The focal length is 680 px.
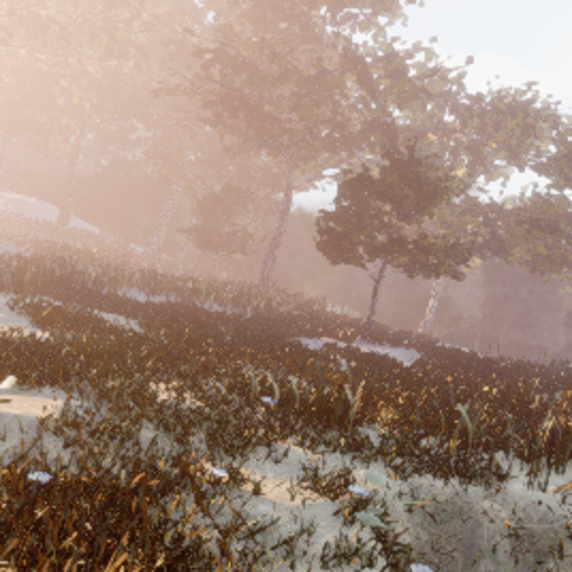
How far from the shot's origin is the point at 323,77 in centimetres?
3954

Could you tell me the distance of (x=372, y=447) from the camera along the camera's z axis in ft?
35.8

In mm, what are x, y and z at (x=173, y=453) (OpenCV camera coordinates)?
(-1471, 2143, 9046)

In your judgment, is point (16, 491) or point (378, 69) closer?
point (16, 491)

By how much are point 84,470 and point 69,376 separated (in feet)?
15.5

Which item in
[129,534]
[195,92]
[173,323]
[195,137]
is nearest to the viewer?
[129,534]

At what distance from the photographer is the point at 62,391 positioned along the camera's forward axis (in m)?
11.0

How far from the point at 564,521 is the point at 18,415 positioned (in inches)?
307

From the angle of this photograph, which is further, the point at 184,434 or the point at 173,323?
the point at 173,323

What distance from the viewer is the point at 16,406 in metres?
9.70

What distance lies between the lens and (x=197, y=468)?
307 inches

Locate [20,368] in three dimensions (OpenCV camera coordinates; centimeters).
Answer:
(-442, 132, 1138)

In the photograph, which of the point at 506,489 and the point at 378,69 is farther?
the point at 378,69

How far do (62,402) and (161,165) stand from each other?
60083 mm

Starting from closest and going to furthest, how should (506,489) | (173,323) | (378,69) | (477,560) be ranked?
(477,560)
(506,489)
(173,323)
(378,69)

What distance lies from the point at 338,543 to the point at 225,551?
1.39m

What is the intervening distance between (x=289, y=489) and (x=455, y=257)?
2429 centimetres

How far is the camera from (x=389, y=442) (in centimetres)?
1229

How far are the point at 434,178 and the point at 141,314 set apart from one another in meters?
15.6

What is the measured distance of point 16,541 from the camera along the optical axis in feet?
16.1

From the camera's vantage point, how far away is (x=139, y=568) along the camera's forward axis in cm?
532

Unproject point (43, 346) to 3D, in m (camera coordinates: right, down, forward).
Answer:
(-4.42, 1.06, 12.46)

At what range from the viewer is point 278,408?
12.0 metres
